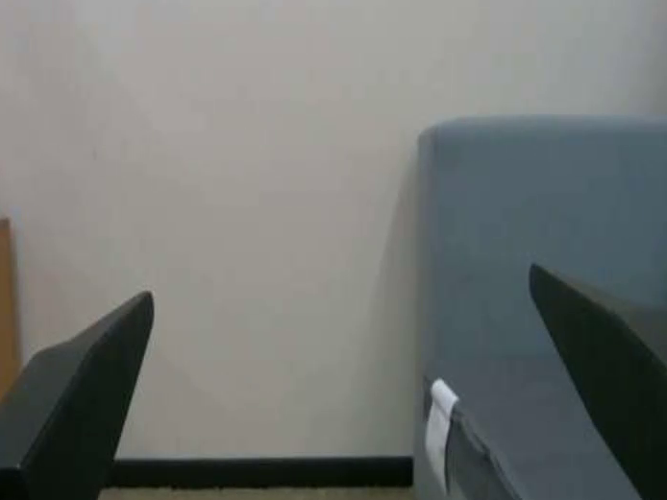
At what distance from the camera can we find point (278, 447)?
100.8cm

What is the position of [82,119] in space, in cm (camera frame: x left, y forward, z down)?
(50.4, 91.3, -19.7)

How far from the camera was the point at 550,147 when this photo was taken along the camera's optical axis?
807mm

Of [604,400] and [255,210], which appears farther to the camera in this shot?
[255,210]

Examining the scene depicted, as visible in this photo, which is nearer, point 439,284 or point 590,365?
point 590,365

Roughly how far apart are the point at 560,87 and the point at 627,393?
3.271 ft

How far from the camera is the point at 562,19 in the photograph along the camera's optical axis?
3.143 feet

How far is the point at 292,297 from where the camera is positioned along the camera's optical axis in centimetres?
97.8

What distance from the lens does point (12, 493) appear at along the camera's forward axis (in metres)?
0.070

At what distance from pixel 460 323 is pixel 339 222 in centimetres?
28.9

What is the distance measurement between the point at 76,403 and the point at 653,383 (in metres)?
0.106

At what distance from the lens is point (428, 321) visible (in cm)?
84.9

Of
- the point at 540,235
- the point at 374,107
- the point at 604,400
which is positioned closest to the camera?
the point at 604,400

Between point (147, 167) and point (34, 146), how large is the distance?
23.0 centimetres

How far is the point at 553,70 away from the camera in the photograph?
38.07 inches

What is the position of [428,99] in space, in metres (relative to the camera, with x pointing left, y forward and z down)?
(-0.188, 0.956, -0.227)

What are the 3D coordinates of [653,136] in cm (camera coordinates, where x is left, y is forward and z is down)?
(-52.3, 80.1, -14.0)

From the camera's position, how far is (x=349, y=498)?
992 millimetres

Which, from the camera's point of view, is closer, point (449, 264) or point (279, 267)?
point (449, 264)

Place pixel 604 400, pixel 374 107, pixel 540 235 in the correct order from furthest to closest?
1. pixel 374 107
2. pixel 540 235
3. pixel 604 400

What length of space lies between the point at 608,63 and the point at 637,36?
0.225 ft

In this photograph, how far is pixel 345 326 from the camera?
0.991 metres

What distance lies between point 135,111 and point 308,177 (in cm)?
36.0
